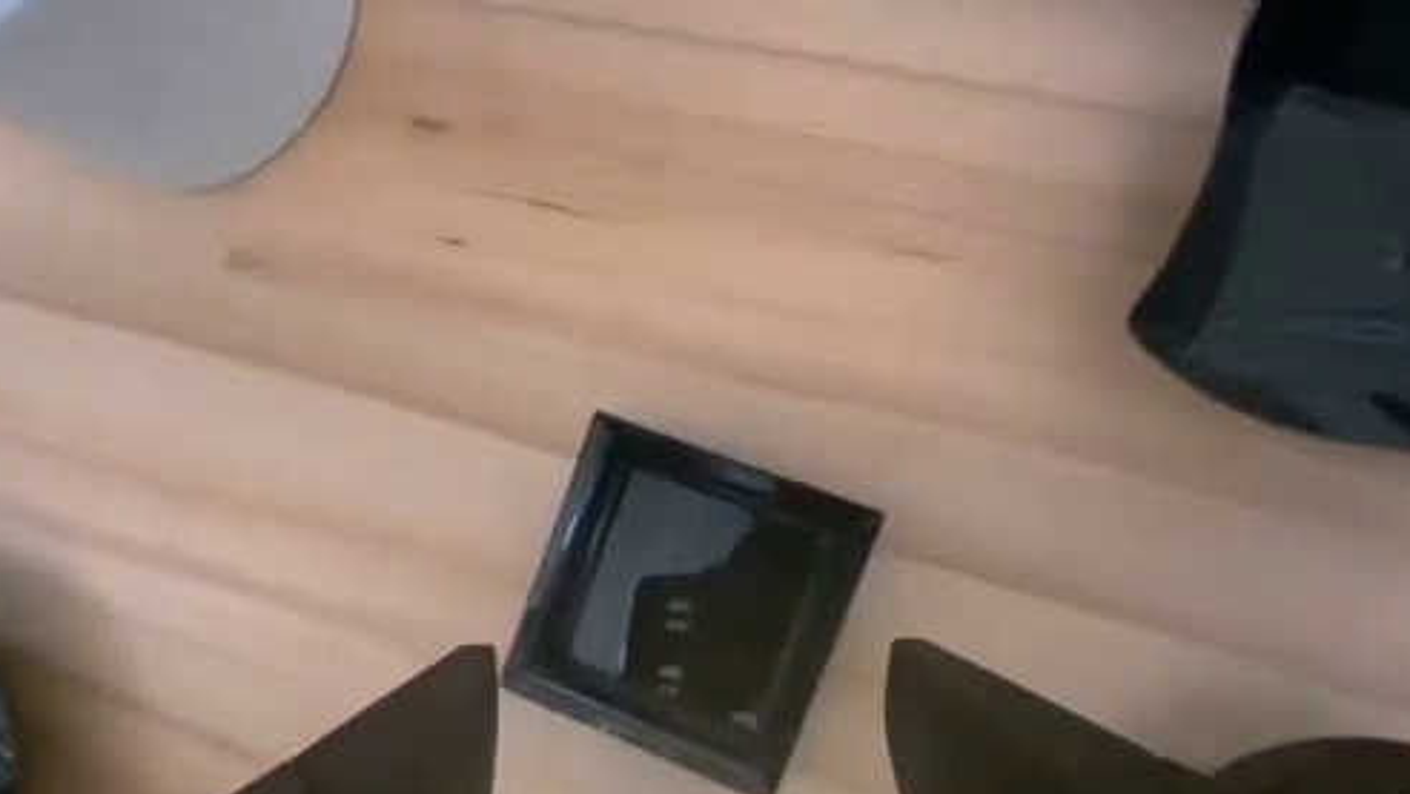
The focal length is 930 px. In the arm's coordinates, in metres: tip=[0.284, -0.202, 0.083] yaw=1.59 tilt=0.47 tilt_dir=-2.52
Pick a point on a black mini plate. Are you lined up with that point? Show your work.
Black mini plate: at (706, 557)
Where the gripper would land: (781, 623)
Error right in the picture ≈ -0.016 m
Error up in the picture ≈ 0.013 m
Picture right, in the arm's axes = (cos(yaw), sin(yaw)) = (cos(1.59), sin(1.59)) = (-0.019, 1.000)
Picture up, in the arm's axes = (-sin(yaw), cos(yaw)) = (-1.000, -0.019)
Move = error right × picture right + error up × picture up = -0.016 × (-0.019, 1.000) + 0.013 × (-1.000, -0.019) = (-0.013, -0.016) m
Target = tip + move = (0.284, -0.202) + (-0.013, -0.016) = (0.271, -0.218) m
Length of the move = √((-0.013)² + (-0.016)²) = 0.021 m
Lined up (within 0.02 m)? 0.021 ≥ 0.02, so no
